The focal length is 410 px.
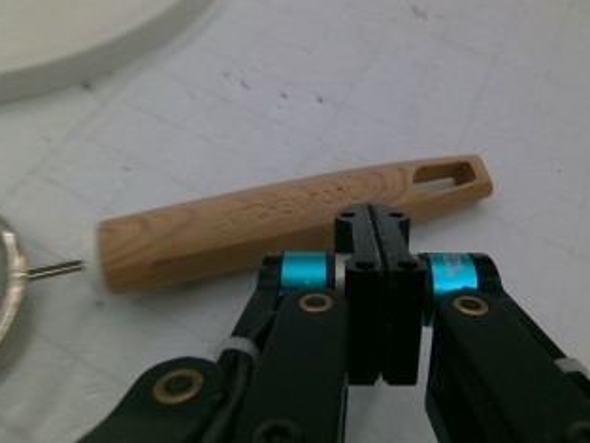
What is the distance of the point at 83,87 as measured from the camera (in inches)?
6.36

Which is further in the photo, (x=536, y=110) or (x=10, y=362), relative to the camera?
(x=536, y=110)

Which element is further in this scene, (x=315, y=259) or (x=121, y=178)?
(x=121, y=178)

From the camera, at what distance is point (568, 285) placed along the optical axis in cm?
12.5

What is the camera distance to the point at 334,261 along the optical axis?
8.4cm

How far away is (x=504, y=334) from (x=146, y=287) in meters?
0.089

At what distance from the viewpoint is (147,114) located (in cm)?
15.6

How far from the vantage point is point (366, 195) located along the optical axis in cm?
12.1

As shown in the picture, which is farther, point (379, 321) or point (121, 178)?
point (121, 178)

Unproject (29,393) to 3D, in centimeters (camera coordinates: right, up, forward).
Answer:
(-6.8, -4.4, 11.1)

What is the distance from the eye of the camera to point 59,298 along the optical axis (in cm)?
12.3

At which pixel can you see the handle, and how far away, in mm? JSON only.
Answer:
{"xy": [215, 232], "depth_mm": 113}

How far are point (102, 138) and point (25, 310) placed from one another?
6.2 centimetres

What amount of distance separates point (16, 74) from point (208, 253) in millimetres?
104

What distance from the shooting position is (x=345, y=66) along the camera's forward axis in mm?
170

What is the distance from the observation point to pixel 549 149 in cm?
15.1

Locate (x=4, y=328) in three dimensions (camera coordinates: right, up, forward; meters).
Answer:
(-0.079, -0.029, 0.119)

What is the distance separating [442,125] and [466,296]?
0.339ft
